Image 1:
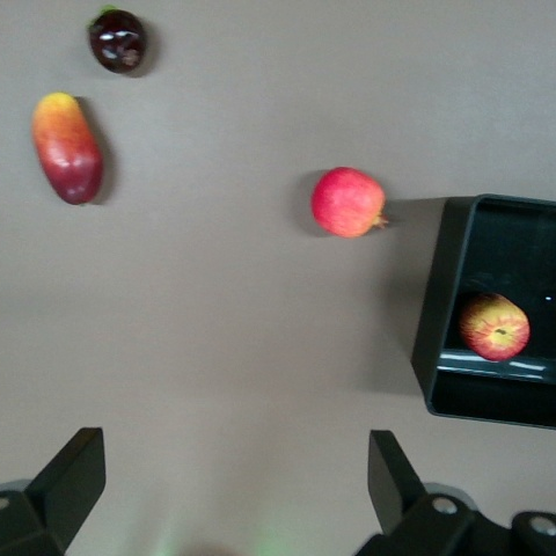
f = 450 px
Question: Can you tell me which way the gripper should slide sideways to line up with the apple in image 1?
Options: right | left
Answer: right

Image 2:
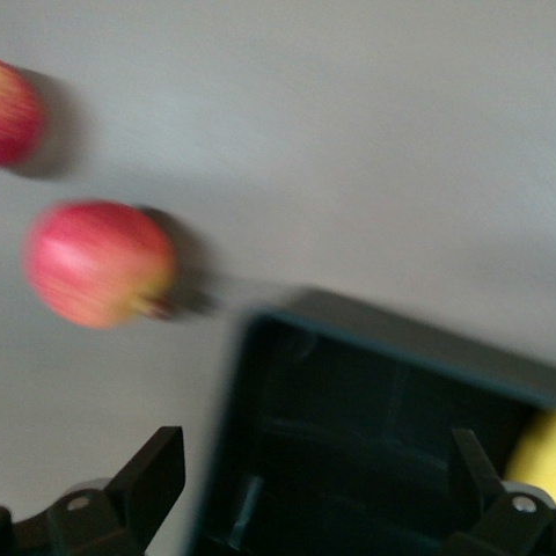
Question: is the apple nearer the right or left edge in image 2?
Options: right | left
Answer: left

